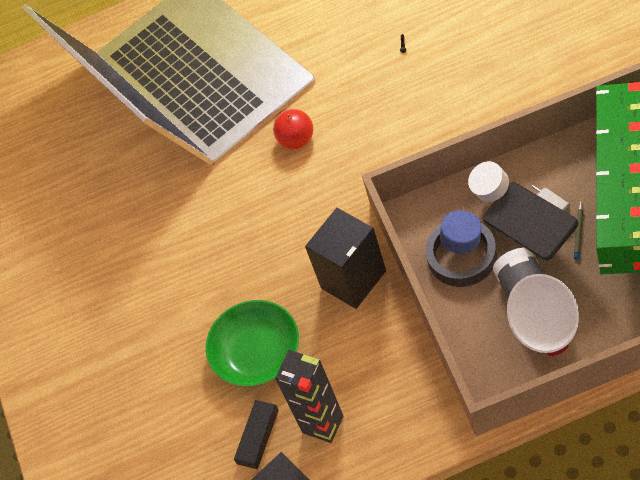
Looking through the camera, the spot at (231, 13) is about 8 feet away.
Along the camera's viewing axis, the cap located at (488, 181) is 7 feet out.
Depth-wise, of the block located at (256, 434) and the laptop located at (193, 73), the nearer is the block.
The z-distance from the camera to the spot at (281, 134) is 7 feet.
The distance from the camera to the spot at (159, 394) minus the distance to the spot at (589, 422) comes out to -2 feet.
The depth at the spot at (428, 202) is 7 feet.
